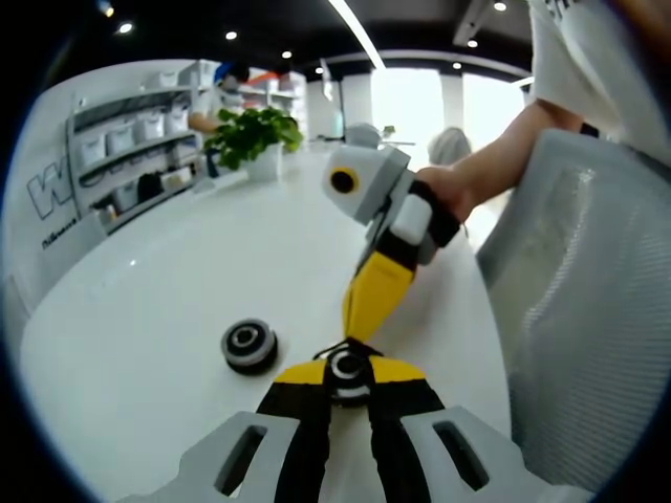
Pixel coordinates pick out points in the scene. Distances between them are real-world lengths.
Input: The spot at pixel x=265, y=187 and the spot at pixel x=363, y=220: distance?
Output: roughly 0.539 metres
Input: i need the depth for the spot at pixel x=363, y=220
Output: roughly 0.211 metres
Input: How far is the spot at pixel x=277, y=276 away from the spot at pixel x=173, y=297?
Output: roughly 0.140 metres
